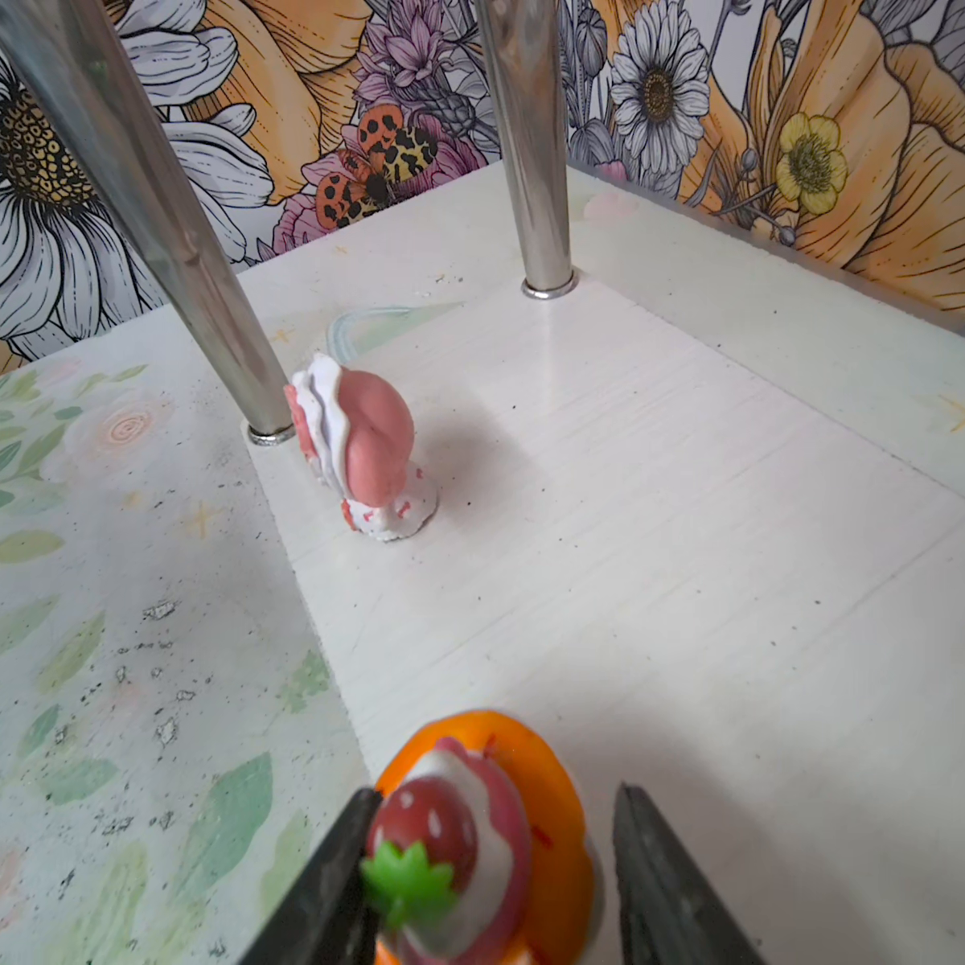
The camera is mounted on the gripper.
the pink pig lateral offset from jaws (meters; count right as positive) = -0.042
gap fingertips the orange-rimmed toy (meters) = 0.018
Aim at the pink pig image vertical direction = up
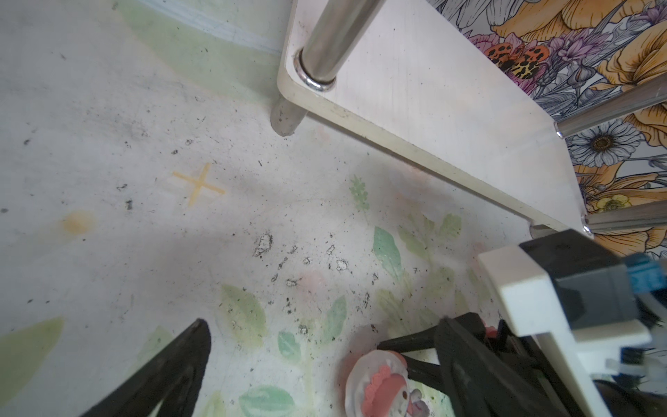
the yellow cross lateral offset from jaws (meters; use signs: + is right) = -0.085
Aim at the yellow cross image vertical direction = up
